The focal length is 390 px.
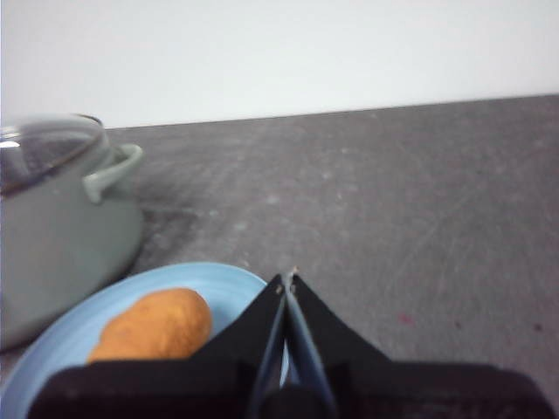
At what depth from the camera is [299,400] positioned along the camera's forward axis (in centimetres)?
7.1

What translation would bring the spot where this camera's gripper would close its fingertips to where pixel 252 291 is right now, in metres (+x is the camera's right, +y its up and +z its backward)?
(-0.028, -0.045, -0.200)

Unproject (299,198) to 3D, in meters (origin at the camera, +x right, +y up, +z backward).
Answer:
(0.016, 0.012, -0.487)

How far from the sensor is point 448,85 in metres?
0.693

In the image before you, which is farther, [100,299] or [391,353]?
[100,299]

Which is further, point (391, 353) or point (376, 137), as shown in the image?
point (376, 137)

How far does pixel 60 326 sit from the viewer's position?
1.040ft

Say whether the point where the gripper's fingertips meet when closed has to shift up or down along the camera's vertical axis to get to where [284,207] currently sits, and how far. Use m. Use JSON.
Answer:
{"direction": "up", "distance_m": 0.027}

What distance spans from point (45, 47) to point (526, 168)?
895 mm

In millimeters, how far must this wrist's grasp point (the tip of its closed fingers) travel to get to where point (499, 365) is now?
201

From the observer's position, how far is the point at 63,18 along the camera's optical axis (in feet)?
2.519

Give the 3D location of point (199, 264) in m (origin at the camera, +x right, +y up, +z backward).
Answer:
(-0.079, -0.052, -0.360)

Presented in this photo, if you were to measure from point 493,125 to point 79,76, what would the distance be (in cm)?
79.9

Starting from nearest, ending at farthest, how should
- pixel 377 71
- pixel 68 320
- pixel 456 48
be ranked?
pixel 68 320, pixel 456 48, pixel 377 71

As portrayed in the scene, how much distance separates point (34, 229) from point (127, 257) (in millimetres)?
94

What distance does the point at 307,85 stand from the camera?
29.48 inches

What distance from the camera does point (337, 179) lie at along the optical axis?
515 mm

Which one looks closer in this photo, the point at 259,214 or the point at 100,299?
the point at 100,299

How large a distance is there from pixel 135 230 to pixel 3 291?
0.408ft

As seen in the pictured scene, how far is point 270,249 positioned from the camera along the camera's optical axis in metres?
0.405

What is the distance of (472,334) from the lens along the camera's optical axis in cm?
28.1

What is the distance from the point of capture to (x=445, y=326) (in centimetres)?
28.9

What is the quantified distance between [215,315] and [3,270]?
0.524 feet

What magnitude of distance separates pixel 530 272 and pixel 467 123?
345 mm

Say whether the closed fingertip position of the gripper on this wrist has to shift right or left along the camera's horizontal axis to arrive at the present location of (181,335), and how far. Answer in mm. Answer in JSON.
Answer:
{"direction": "left", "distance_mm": 69}

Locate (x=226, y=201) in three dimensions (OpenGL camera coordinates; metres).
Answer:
(-0.078, 0.009, -0.509)

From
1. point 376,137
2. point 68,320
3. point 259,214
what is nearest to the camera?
point 68,320
